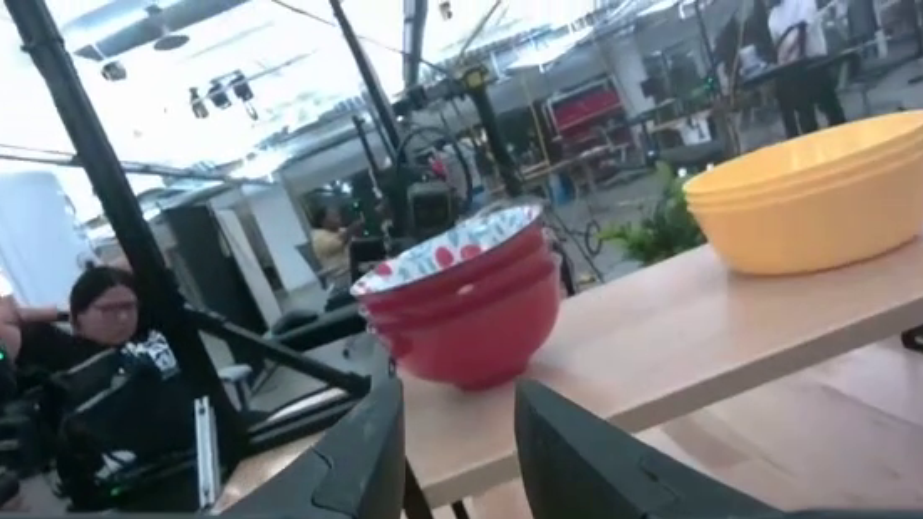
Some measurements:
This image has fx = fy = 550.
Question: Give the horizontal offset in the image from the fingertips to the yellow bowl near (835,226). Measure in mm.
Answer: Estimate: 209 millimetres to the right.

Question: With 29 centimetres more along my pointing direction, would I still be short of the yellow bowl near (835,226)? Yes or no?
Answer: No

